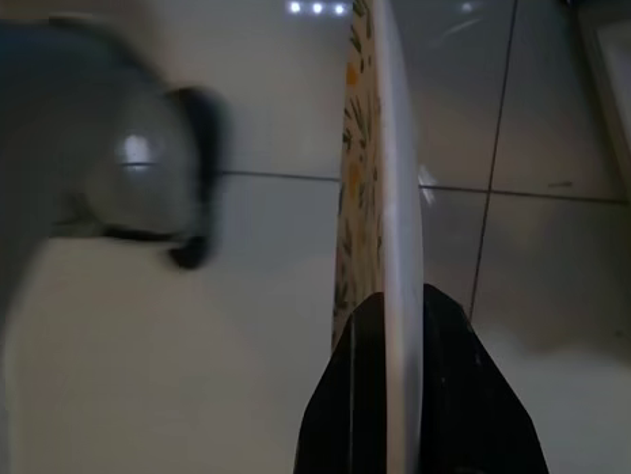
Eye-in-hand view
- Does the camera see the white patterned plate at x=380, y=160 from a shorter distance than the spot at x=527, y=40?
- Yes
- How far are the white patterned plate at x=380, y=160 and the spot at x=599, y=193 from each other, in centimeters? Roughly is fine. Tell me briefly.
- Around 65 cm.
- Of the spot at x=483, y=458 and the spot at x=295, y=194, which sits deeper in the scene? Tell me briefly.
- Looks like the spot at x=295, y=194.
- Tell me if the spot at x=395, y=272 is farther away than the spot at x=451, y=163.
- No
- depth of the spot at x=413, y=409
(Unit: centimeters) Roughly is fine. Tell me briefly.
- 7 cm, roughly.
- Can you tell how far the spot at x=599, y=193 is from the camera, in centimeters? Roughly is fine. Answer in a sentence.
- The spot at x=599, y=193 sits about 65 cm away.
